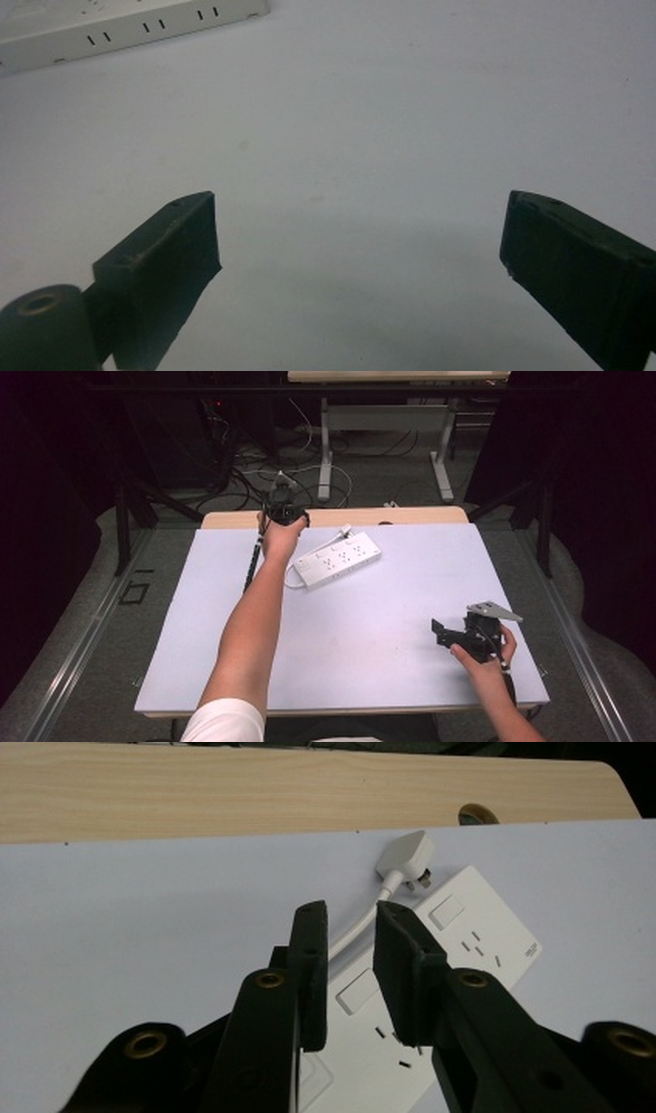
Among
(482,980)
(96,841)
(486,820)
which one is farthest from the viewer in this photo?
(486,820)

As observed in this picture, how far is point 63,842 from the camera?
0.208 meters

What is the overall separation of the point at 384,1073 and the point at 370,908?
103 mm

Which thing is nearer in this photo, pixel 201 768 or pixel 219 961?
pixel 219 961

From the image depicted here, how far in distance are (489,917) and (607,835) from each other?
0.715ft

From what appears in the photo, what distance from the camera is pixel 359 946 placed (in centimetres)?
23.7

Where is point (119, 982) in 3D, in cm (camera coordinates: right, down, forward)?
(-12.1, 3.2, 19.3)

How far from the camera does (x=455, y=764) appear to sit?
0.353m

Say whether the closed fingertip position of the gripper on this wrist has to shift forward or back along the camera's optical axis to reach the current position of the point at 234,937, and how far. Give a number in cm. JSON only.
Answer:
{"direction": "forward", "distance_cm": 10.7}

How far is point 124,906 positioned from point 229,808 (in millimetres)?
115

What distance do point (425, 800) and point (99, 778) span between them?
27.6 centimetres

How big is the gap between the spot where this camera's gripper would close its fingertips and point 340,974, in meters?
0.095

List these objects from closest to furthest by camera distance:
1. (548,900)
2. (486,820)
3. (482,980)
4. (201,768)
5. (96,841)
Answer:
(482,980), (96,841), (201,768), (548,900), (486,820)

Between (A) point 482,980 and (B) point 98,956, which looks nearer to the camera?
(A) point 482,980

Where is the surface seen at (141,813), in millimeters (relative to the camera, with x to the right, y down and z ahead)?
(-139, -85, 248)

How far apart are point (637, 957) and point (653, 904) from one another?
7.2 cm

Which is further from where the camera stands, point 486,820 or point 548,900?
point 486,820

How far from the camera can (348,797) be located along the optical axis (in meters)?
0.304

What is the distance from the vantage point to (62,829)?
9.08 inches

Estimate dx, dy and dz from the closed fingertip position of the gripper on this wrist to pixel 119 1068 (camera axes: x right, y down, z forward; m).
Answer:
(-0.043, 0.021, -0.058)

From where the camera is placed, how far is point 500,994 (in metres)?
0.068

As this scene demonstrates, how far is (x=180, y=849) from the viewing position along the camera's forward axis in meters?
0.226

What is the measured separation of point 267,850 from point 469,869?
151mm

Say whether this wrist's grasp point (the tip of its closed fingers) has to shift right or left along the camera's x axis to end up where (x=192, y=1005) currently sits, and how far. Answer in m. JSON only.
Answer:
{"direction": "left", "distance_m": 0.091}

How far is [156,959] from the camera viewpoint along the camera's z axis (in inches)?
7.97

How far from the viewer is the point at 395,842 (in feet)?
0.848

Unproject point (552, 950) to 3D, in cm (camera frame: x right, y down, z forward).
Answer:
(19.0, 2.0, 28.1)
